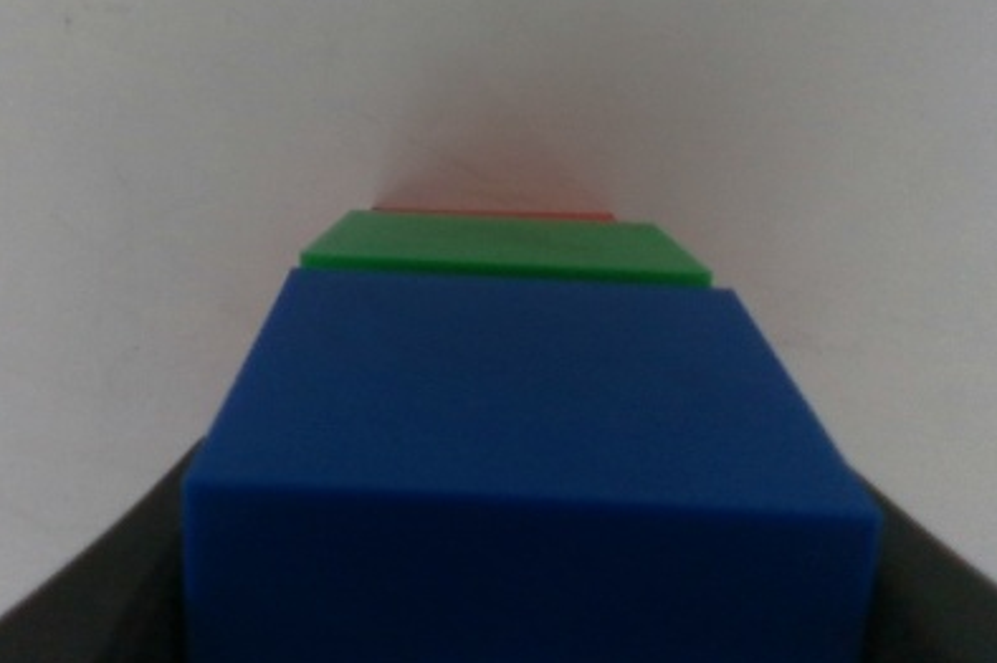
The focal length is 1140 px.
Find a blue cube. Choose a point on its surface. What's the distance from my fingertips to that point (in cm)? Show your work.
Where the fingertips would meet: at (491, 534), depth ≈ 11.9 cm
Blue cube: at (532, 474), depth ≈ 9.9 cm
Forward = object depth - fingertip depth = 9.9 - 11.9 = -2.0 cm
Right of the fingertips ≈ 0.2 cm
Down from the fingertips ≈ -1.1 cm
Distance = √(forward² + right² + down²) = √((-2.0)² + 0.2² + (-1.1)²) = 2.3 cm
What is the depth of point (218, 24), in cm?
23.3
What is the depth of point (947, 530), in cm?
23.6
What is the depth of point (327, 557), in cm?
9.4
